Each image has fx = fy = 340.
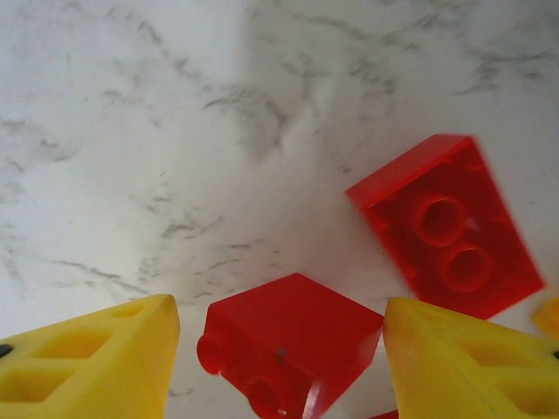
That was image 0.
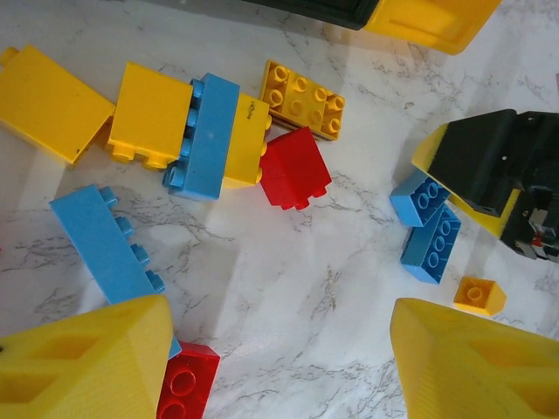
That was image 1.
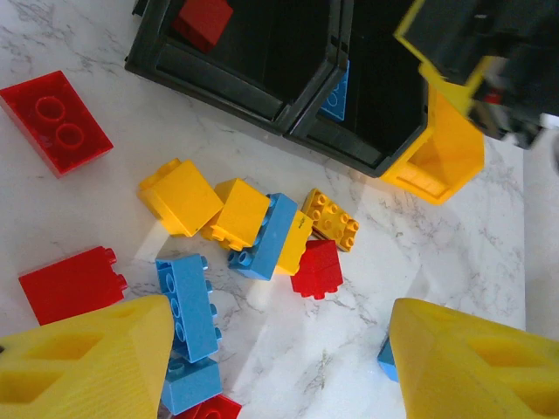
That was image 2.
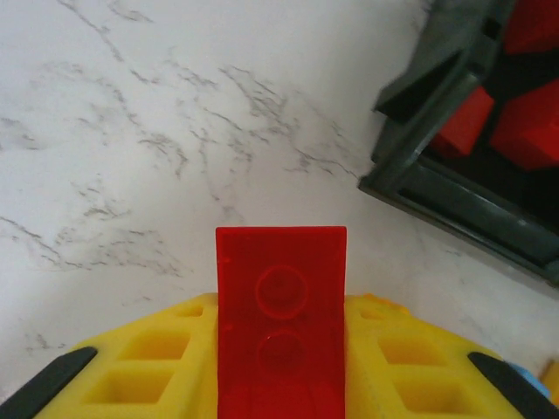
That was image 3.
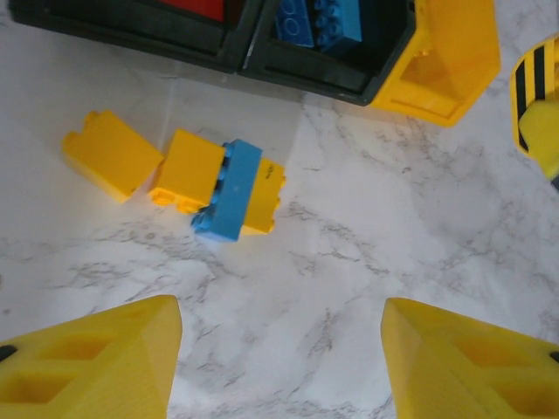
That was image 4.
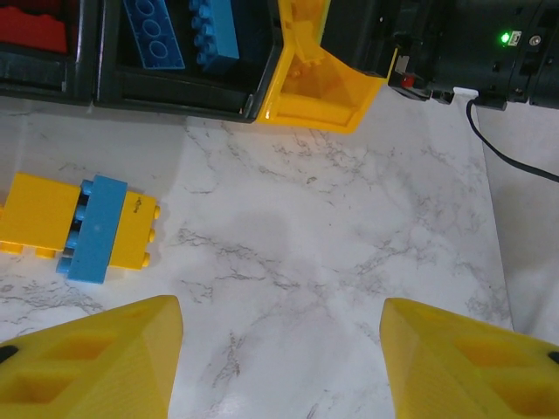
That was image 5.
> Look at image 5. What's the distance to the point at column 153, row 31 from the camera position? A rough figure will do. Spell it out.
ten inches
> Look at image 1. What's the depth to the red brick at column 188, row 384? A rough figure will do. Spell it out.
seven inches
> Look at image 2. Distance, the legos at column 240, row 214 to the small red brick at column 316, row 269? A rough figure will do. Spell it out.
three inches
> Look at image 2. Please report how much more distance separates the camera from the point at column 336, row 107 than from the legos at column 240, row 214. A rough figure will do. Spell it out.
three inches
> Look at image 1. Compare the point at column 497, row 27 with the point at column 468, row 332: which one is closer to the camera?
the point at column 468, row 332
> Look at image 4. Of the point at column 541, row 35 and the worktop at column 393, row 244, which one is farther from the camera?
the point at column 541, row 35
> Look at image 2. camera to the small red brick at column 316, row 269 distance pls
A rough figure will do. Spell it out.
eleven inches
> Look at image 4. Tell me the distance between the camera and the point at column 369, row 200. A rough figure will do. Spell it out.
thirteen inches
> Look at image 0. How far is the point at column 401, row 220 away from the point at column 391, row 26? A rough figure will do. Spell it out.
two inches
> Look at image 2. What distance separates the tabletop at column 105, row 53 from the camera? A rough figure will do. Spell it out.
nine inches
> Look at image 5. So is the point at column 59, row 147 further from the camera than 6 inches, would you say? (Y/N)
Y
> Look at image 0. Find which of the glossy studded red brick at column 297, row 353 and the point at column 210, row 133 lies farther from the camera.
the point at column 210, row 133
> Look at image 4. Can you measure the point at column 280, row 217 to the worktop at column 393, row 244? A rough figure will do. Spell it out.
five inches
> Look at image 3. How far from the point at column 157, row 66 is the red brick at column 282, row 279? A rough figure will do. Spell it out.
five inches
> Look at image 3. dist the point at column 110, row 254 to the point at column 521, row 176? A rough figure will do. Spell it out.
nine inches
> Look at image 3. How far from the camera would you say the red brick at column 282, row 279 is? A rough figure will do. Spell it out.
three inches
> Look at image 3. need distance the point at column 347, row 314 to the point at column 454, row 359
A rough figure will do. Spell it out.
one inch
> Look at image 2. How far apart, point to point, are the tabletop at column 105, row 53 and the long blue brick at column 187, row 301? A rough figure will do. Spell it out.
seven inches
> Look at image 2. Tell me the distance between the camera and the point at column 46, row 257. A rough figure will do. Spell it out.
eight inches
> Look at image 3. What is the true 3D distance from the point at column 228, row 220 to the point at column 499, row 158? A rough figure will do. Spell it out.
seven inches
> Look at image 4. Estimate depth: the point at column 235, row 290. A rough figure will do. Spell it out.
ten inches
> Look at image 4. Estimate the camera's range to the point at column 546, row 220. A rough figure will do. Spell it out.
twenty inches
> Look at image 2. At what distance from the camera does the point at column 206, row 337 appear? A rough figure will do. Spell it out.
eight inches
